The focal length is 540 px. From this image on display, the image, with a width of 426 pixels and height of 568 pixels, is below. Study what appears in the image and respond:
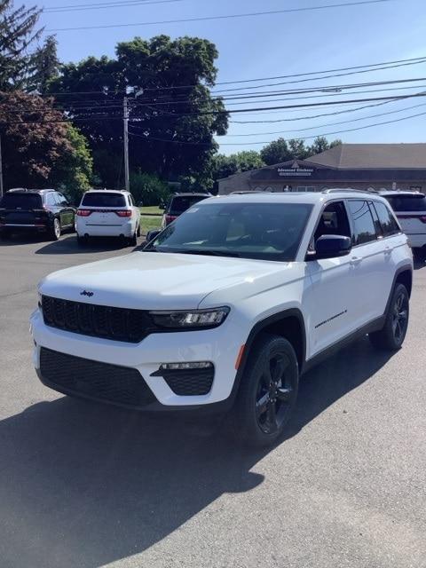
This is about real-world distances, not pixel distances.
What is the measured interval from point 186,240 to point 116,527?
2746 mm

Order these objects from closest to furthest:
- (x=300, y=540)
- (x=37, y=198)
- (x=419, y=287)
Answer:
(x=300, y=540) → (x=419, y=287) → (x=37, y=198)

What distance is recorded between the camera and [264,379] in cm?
392

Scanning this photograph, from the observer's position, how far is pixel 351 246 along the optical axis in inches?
195

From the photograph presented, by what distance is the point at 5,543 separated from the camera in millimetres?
2902

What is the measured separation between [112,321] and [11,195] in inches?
608

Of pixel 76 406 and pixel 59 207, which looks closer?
pixel 76 406

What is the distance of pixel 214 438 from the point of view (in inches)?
163

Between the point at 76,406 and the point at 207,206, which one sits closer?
the point at 76,406

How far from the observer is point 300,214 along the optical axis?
190 inches

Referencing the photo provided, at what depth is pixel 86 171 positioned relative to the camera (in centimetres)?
3338

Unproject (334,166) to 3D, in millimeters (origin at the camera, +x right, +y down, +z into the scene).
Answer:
(9502, -9223, 42594)

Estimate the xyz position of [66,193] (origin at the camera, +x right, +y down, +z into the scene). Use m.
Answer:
(-8.38, -5.14, 30.97)

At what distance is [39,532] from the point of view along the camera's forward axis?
2.99 meters

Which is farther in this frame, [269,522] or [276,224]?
[276,224]

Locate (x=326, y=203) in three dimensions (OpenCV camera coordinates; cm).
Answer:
(105, -75, 505)

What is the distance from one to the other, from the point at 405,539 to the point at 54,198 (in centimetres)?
1783

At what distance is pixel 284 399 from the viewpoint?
4168mm

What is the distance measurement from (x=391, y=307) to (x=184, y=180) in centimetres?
5395

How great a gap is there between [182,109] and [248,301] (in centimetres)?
5135

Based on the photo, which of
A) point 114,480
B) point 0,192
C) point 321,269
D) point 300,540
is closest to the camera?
point 300,540

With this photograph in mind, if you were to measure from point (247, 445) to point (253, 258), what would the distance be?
1480mm

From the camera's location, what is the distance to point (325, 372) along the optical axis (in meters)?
5.75
